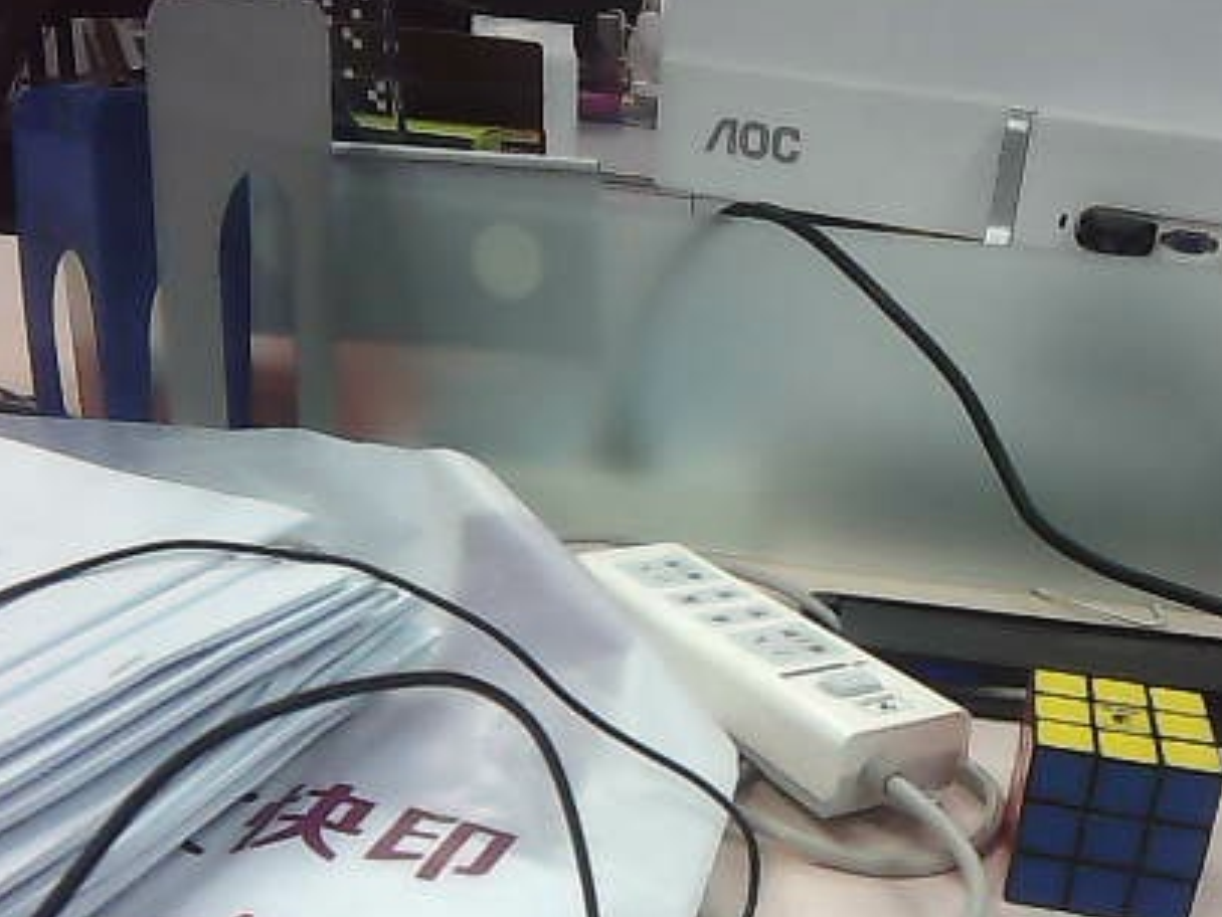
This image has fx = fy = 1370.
Which way, left or right, should the white power strip be dragged across the image to reach the coloured puzzle cube at (x=1129, y=773)? Right.
Is the width of the coloured puzzle cube at (x=1129, y=773) larger than 75 mm? Reply YES or NO. NO.
